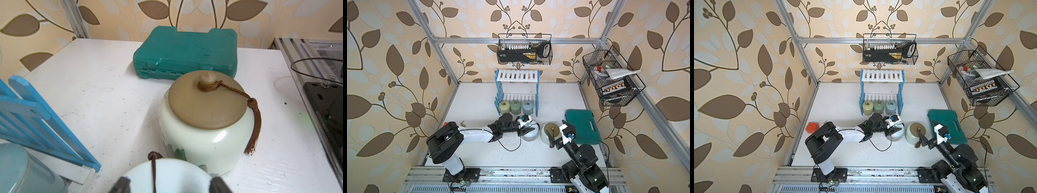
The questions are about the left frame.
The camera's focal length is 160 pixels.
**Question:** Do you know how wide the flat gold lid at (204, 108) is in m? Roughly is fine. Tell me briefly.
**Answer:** The breadth of the flat gold lid at (204, 108) is about 0.06 m.

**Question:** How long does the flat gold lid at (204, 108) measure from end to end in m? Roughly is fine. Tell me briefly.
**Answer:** In real life, the flat gold lid at (204, 108) is about 0.09 m long.

